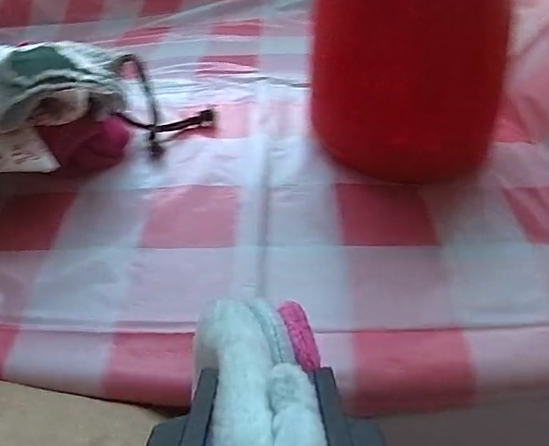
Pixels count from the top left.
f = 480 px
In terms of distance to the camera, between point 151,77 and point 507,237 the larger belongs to point 151,77.
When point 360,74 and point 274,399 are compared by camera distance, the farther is point 360,74.
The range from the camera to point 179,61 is 46 cm.
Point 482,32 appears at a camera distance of 23 cm.
